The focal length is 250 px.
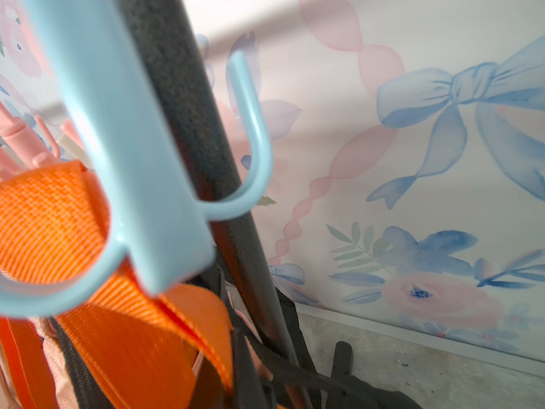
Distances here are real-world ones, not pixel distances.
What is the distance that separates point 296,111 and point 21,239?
289 mm

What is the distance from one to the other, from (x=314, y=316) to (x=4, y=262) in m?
0.54

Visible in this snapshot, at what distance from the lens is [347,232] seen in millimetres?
403

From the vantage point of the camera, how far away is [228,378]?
0.07 m

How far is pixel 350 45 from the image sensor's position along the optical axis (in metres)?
0.25

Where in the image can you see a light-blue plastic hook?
[140, 172]

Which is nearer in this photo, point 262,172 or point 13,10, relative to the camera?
point 262,172

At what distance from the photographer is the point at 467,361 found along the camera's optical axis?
437 mm

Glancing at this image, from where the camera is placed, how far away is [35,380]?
20.3 cm

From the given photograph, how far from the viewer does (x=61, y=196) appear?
5.7 cm

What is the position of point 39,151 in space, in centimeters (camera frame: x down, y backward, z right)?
(-2.5, -10.7, -11.9)

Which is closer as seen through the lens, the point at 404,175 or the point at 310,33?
the point at 310,33

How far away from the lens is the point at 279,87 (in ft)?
0.95

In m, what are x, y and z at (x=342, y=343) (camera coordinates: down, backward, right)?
(0.227, -0.459, 0.118)

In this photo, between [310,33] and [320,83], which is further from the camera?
[320,83]

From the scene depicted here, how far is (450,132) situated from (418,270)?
8.17 inches

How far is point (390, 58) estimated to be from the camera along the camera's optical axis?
247 millimetres

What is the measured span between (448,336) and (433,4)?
46.9cm
